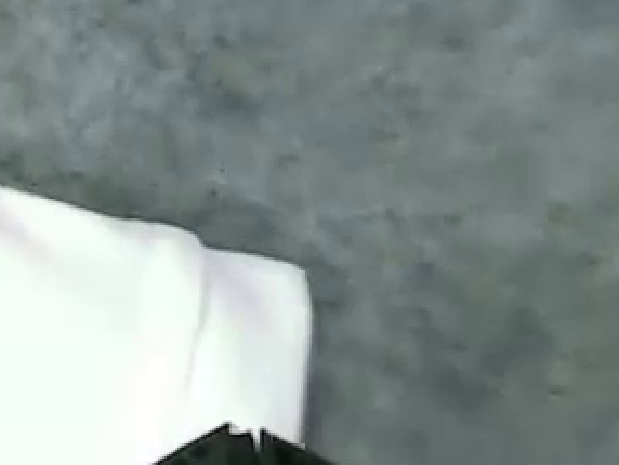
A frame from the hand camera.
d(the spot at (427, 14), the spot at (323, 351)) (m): 0.053
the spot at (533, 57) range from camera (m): 0.152
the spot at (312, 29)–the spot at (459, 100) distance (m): 0.025
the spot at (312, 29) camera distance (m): 0.145
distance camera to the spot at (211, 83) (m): 0.143
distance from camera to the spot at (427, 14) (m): 0.148
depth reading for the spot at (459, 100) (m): 0.151
